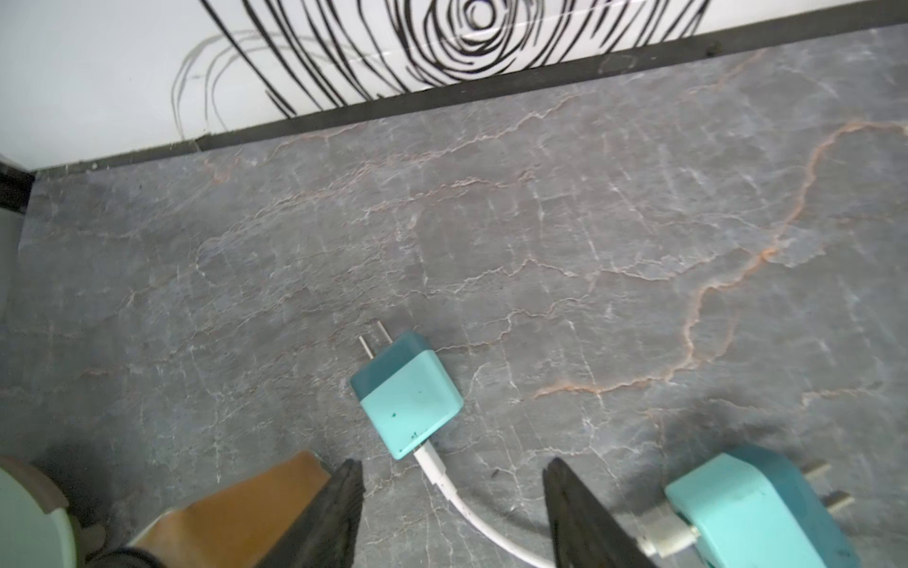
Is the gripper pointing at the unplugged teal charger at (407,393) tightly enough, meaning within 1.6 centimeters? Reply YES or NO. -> NO.
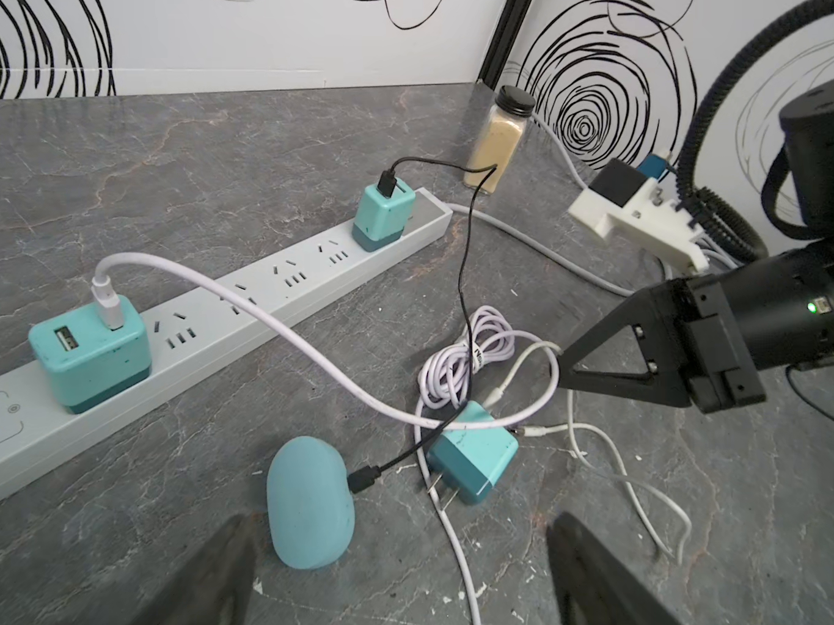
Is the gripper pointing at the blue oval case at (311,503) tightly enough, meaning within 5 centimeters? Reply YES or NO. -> NO.
